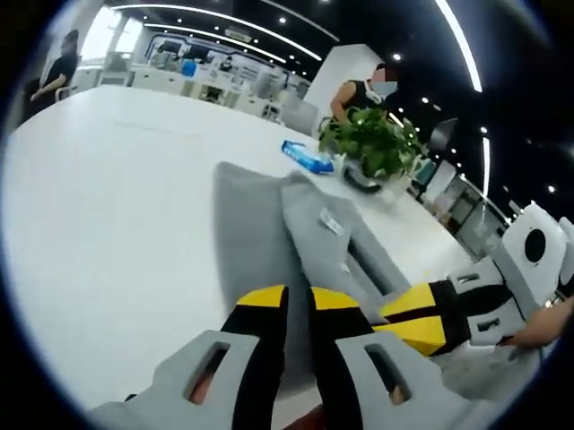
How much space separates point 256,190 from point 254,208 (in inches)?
1.98

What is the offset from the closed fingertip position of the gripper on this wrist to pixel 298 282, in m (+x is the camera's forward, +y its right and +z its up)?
(0.064, 0.006, -0.027)

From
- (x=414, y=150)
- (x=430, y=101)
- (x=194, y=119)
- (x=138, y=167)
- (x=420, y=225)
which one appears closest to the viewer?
(x=138, y=167)

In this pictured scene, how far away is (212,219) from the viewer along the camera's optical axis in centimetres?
21.6

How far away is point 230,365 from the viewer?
4.5 centimetres

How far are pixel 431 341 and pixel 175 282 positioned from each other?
0.192 metres

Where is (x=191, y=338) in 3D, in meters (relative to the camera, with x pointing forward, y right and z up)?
(0.101, -0.077, -0.096)

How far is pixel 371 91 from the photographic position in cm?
131.5

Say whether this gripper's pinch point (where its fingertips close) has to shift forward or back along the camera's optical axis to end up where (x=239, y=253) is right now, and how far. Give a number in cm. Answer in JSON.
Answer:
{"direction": "forward", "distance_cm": 7.0}

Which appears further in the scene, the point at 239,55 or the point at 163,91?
the point at 239,55

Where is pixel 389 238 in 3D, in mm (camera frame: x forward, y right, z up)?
(429, 235, -75)

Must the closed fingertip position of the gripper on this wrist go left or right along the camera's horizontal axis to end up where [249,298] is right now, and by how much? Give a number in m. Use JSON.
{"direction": "left", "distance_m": 0.022}

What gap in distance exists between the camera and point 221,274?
0.163 meters

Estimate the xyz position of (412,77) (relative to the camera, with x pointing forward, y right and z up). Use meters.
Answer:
(2.662, 2.407, 2.698)

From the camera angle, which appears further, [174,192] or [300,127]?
[300,127]

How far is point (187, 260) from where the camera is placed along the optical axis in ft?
0.514

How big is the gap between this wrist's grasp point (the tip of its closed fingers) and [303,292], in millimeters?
65

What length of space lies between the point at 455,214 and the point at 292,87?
256.26 inches

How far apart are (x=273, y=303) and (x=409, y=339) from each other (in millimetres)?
81

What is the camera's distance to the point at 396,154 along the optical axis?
52.5 centimetres

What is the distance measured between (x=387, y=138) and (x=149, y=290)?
65.5cm

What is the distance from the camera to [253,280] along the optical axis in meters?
0.171

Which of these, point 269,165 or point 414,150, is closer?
point 269,165

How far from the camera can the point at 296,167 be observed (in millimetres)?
525

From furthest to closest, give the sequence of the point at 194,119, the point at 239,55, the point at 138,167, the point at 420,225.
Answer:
the point at 239,55 → the point at 420,225 → the point at 194,119 → the point at 138,167

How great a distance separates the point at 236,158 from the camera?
39.6cm

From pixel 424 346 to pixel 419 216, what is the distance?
1014 mm
